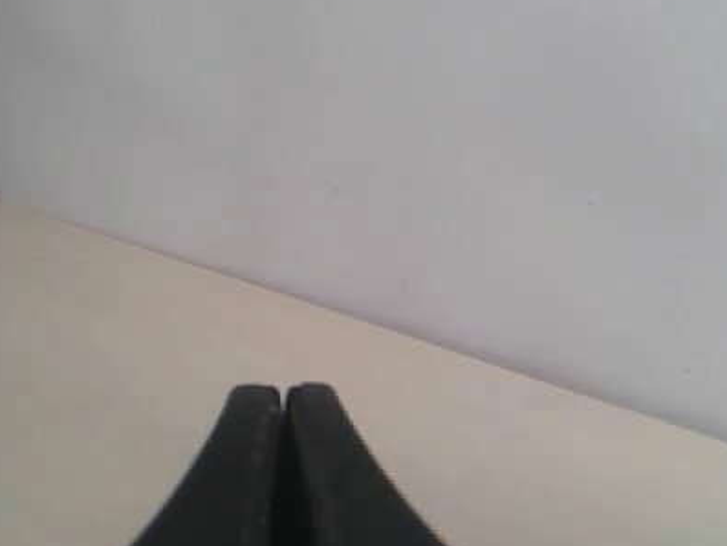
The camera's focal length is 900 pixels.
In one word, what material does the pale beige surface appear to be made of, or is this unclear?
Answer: Unclear
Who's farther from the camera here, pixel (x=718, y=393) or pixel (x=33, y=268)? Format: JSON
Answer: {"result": "pixel (x=33, y=268)"}
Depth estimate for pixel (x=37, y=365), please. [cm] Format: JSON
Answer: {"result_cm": 78.4}
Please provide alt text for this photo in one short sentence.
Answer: Two dark gripper fingers extend over a bare beige surface beside a plain pale wall.
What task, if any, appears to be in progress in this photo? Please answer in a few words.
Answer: No clear task is visible.
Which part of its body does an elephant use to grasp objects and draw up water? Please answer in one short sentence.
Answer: An elephant uses its trunk to grasp objects and draw up water.
